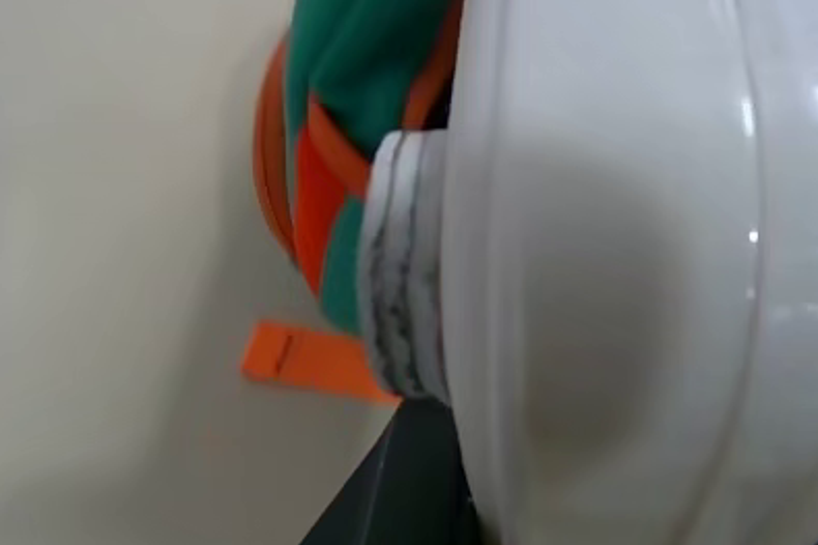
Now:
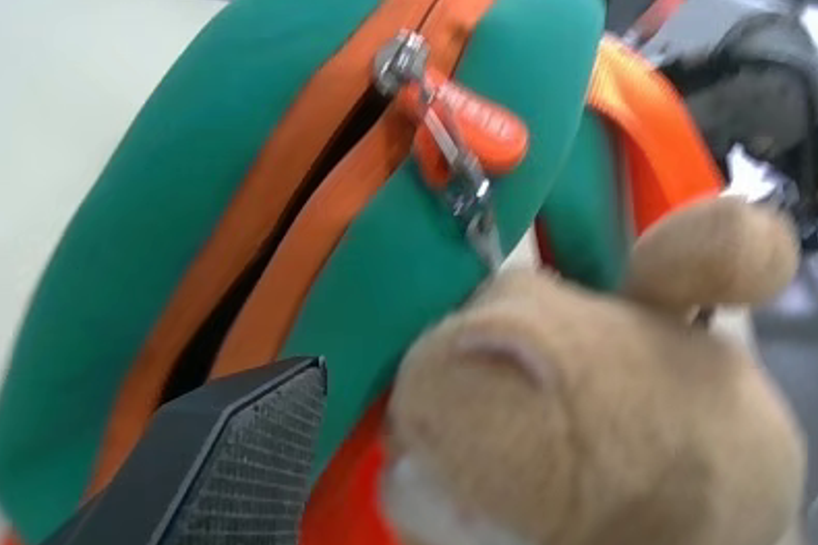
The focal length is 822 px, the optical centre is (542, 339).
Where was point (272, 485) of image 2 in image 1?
on the gripper
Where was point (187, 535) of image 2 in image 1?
on the gripper
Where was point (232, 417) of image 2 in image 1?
on the gripper
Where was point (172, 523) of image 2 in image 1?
on the gripper
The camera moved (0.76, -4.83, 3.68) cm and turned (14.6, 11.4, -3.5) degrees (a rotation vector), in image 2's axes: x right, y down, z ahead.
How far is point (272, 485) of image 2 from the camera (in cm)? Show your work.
Match in image 1: it moves with the camera, so can't triangulate
Estimated depth ≈ 8.5 cm
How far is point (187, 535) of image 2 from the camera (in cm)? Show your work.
Match in image 1: it moves with the camera, so can't triangulate
Estimated depth ≈ 6.3 cm
